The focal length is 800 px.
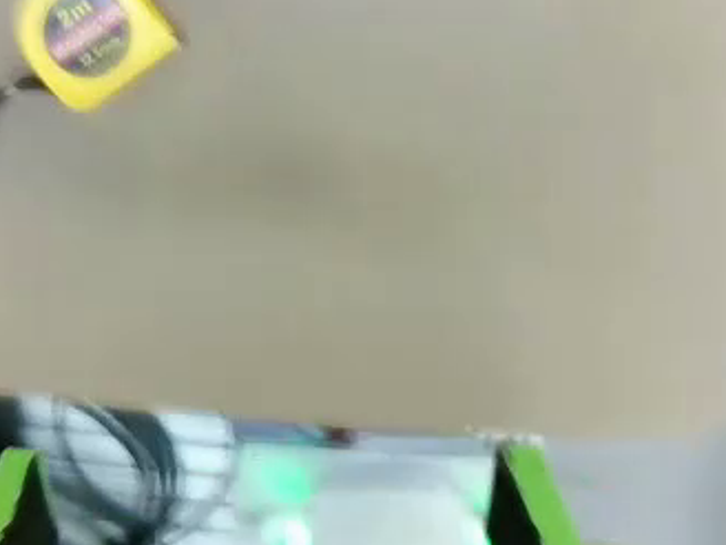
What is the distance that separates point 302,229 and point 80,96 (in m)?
0.122

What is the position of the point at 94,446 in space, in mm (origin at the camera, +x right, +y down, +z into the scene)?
(-208, 139, 600)

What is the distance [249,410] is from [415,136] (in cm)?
16.9

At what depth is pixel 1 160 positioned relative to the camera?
35.7cm

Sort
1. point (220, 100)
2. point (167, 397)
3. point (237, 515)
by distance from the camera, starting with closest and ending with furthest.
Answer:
point (220, 100) → point (167, 397) → point (237, 515)

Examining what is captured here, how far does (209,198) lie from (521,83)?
0.156 meters

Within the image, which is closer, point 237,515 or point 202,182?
point 202,182

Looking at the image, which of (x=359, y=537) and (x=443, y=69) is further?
(x=359, y=537)

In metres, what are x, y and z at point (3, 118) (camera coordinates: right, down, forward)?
(-0.169, -0.072, 0.349)

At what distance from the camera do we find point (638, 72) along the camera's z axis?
36.7 cm

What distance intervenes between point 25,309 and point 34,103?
0.109 meters

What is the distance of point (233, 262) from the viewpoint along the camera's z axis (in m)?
0.388

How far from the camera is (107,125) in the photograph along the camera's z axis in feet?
1.165

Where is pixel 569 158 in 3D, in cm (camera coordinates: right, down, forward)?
(10.1, -5.4, 38.1)

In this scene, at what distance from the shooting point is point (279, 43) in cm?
34.8

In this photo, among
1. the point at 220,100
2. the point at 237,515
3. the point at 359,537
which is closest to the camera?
the point at 220,100

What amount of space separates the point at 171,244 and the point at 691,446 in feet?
5.047

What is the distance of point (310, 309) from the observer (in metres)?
0.401

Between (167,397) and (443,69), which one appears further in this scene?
(167,397)

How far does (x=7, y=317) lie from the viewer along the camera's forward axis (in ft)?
1.281

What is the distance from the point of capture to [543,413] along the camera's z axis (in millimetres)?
439

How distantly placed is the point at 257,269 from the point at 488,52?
15.1 centimetres

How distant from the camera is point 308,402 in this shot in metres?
0.424
